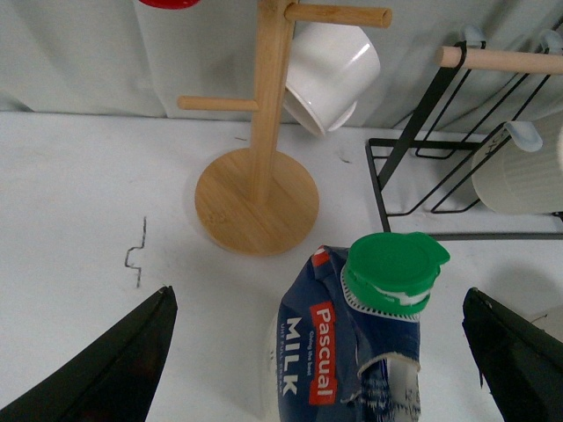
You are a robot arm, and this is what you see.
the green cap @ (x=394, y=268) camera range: 12 centimetres.
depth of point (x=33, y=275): 31 centimetres.
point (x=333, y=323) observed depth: 16 centimetres.
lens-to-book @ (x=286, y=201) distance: Not in frame.
